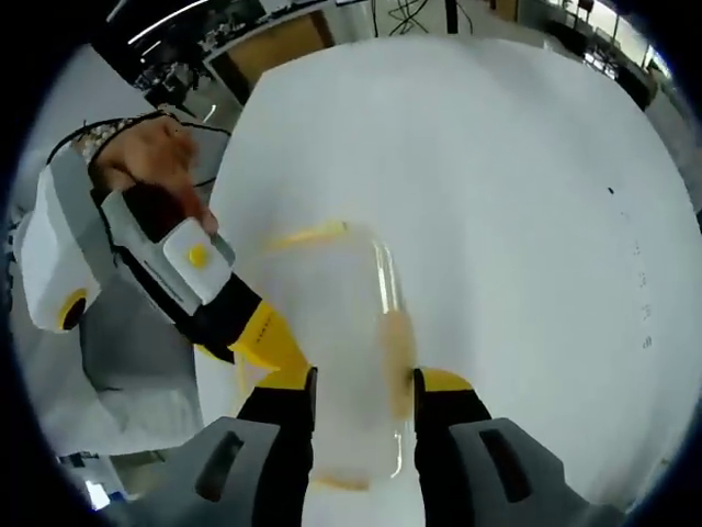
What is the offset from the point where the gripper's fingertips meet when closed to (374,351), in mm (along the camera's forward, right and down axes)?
(63, 2, 18)

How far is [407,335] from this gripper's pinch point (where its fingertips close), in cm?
6.7

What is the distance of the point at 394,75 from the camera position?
11.25 inches

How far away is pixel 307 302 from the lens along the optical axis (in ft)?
0.710

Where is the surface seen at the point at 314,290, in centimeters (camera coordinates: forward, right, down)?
(21.8, -4.3, 2.2)

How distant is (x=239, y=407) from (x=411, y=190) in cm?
30.4

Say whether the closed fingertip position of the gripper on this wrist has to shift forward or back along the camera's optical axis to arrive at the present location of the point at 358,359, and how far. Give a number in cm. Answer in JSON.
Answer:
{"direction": "forward", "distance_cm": 6.5}

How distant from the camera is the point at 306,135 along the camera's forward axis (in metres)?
0.280

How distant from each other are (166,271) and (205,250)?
19 mm

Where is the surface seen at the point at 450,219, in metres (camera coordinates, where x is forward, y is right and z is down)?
(0.204, 0.086, -0.045)

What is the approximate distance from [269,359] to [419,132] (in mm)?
274

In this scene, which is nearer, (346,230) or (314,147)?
(346,230)

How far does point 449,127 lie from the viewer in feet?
0.763

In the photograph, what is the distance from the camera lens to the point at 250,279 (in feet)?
0.784

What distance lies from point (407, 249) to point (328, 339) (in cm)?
10.8

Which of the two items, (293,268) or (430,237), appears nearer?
(430,237)

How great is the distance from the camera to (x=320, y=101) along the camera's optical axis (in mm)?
299

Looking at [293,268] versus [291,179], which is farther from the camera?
[291,179]

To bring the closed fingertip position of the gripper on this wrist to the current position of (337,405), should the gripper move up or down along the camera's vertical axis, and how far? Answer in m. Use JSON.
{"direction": "down", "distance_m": 0.071}

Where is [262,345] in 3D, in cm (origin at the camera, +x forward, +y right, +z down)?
(9.3, -4.3, 3.5)

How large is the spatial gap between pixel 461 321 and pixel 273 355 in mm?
151

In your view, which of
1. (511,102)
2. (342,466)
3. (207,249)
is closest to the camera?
(207,249)

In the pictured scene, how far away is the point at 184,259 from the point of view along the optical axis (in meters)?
0.068

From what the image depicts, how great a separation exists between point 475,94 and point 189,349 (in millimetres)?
551

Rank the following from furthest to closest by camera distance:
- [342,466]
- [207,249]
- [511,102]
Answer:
[511,102]
[342,466]
[207,249]

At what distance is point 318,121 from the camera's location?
0.284 meters

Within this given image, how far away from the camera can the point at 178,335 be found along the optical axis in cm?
23.7
